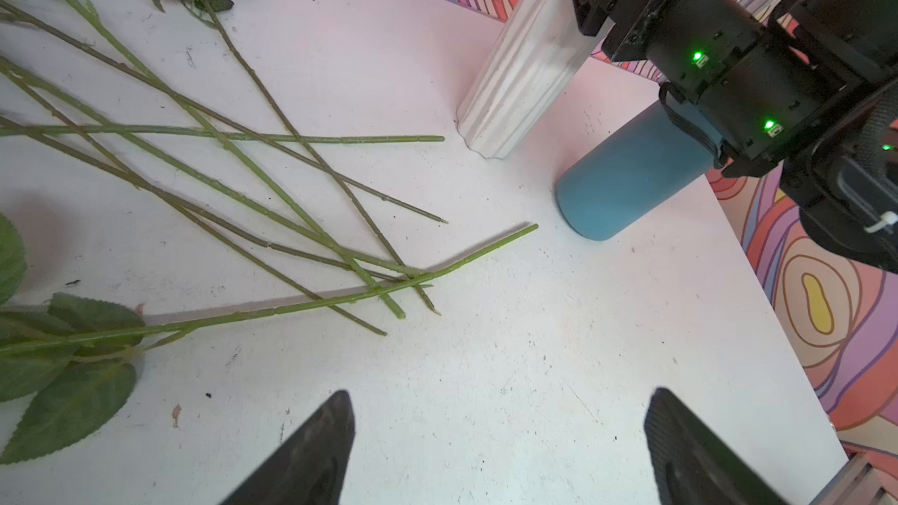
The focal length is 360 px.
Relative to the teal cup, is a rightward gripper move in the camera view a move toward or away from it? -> toward
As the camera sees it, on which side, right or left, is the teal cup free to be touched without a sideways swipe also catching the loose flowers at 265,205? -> right
